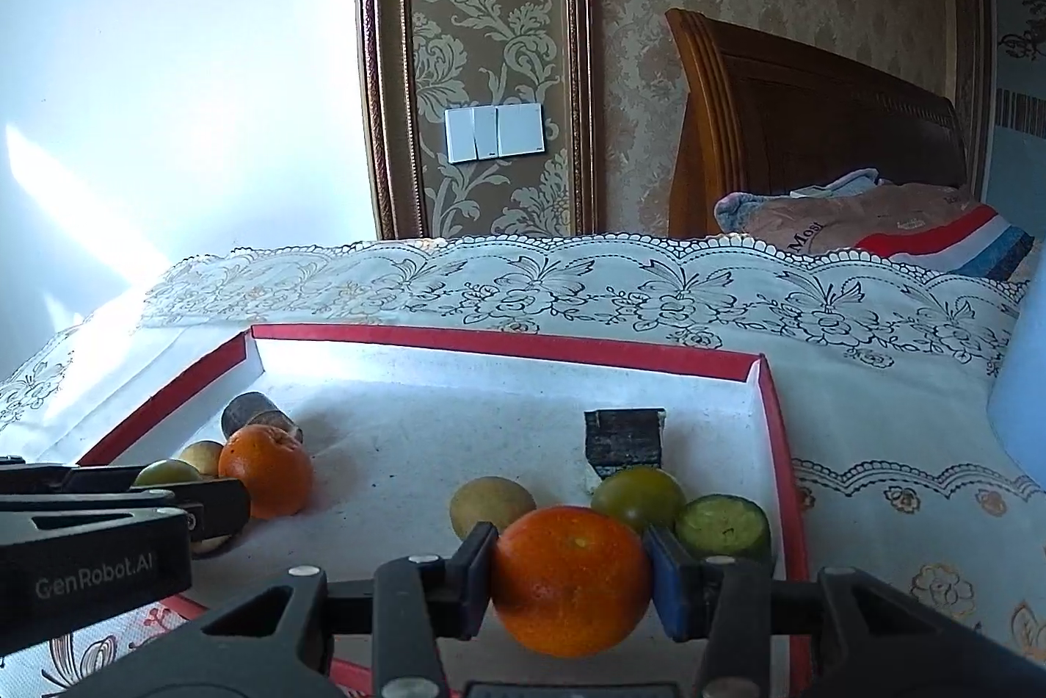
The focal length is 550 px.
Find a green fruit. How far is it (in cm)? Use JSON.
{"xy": [642, 498], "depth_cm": 18.0}
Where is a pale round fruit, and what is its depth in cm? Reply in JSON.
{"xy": [495, 501], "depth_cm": 19.0}
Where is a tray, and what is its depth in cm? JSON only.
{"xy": [405, 415], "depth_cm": 27.6}
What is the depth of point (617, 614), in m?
0.116
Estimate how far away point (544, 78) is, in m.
0.812
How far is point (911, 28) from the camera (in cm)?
139.5
